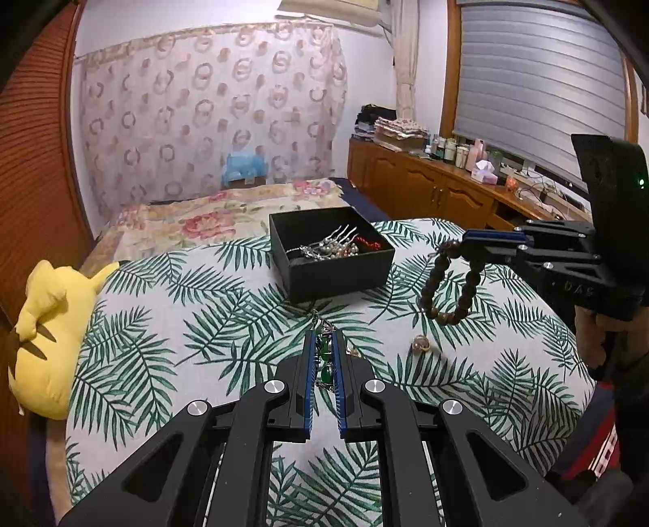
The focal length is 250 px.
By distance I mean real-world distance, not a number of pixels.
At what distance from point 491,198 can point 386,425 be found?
138.9 cm

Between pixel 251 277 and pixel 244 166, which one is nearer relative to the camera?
pixel 251 277

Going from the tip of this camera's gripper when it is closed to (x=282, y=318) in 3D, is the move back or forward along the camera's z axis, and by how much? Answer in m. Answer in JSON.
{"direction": "forward", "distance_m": 0.135}

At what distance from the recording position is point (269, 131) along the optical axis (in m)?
1.794

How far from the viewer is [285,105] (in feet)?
5.574

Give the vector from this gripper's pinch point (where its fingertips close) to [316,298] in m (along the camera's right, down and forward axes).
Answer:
(-0.010, -0.008, 0.160)

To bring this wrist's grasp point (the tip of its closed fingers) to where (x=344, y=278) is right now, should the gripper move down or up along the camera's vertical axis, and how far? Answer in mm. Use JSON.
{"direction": "up", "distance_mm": 32}

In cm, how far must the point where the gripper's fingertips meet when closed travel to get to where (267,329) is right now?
13.7

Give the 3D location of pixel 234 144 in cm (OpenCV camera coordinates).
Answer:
(-74.1, -107.6, 174.8)

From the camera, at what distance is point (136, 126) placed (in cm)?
124.5

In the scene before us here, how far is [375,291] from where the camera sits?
1.018 ft

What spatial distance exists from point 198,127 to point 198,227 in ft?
3.760

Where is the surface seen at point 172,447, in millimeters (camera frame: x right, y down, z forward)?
(-44, 49, 49)

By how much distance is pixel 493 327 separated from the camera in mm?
268

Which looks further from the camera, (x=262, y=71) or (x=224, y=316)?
(x=262, y=71)

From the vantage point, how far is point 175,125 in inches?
55.70

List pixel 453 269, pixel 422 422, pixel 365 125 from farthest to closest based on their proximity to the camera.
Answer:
pixel 365 125 → pixel 453 269 → pixel 422 422

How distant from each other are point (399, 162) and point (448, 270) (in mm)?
1547

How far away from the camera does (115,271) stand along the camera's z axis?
0.987 feet

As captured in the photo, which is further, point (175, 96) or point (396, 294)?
point (175, 96)

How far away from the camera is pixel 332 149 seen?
2.046 m

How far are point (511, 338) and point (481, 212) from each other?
1.145 m

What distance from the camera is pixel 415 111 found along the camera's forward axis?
1749 millimetres

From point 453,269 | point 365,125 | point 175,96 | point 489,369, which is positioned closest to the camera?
point 489,369

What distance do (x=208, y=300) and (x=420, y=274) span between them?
288 millimetres

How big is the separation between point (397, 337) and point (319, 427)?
128mm

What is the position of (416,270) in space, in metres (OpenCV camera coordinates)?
(0.136, -0.009, 0.352)
